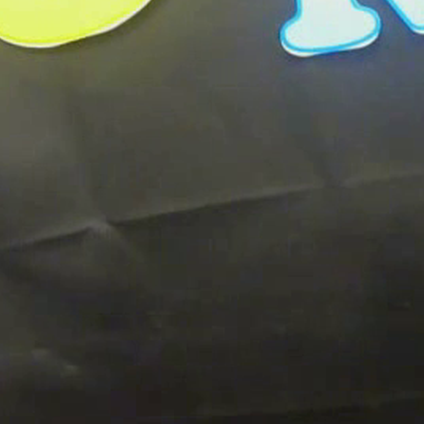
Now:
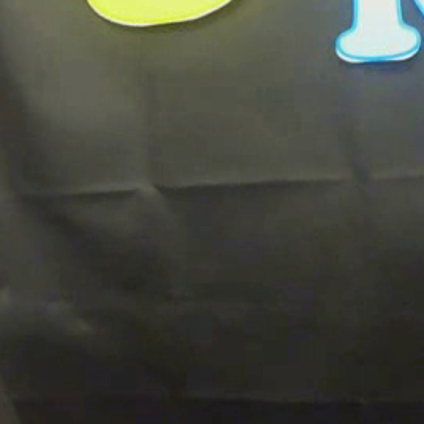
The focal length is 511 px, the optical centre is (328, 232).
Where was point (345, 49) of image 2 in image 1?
[293, 41]
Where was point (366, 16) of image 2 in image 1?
out of view
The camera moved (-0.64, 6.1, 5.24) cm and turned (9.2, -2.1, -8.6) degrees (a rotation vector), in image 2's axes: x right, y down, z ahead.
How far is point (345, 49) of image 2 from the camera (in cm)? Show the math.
In image 1: (293, 41)
Lens distortion: too large to triangulate
Depth by eye ≈ 52.0 cm
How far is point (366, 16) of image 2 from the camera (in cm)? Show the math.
In image 1: out of view, so can't triangulate
Depth by eye ≈ 50.6 cm
